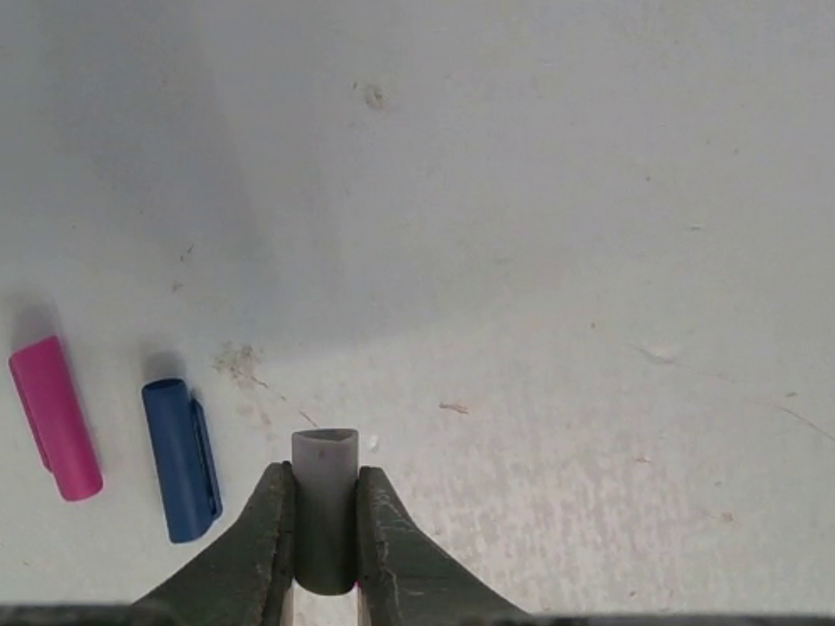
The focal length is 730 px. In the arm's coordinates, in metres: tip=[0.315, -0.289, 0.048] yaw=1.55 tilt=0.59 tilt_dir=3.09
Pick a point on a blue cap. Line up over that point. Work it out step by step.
Blue cap: pixel (181, 459)
Going straight down, the gripper lands at: (327, 421)
Error right in the image: about -0.036 m
Error up in the image: about -0.007 m
Image right, in the arm's axes = (cos(yaw), sin(yaw)) = (cos(1.55), sin(1.55)) = (0.021, 1.000)
Image up, in the arm's axes = (-sin(yaw), cos(yaw)) = (-1.000, 0.021)
Move = error right * image right + error up * image up = -0.036 * (0.021, 1.000) + (-0.007) * (-1.000, 0.021) = (0.006, -0.036) m
Target = tip + move = (0.315, -0.289) + (0.006, -0.036) = (0.321, -0.325) m
Distance to move = sqrt(0.006^2 + (-0.036)^2) = 0.036 m
Already lined up (within 0.02 m)? 0.036 >= 0.02, so no
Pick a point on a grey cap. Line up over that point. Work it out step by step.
Grey cap: pixel (326, 451)
Going straight down, the gripper lands at: (327, 421)
Error right in the image: about 0.000 m
Error up in the image: about 0.013 m (as if seen from straight overhead; perspective puts the point's pixel below the landing spot)
Image right, in the arm's axes = (cos(yaw), sin(yaw)) = (cos(1.55), sin(1.55)) = (0.021, 1.000)
Image up, in the arm's axes = (-sin(yaw), cos(yaw)) = (-1.000, 0.021)
Move = error right * image right + error up * image up = 0.000 * (0.021, 1.000) + 0.013 * (-1.000, 0.021) = (-0.013, 0.000) m
Target = tip + move = (0.315, -0.289) + (-0.013, 0.000) = (0.302, -0.289) m
Distance to move = sqrt((-0.013)^2 + 0.000^2) = 0.013 m
Already lined up (within 0.02 m)? 0.013 < 0.02, so yes
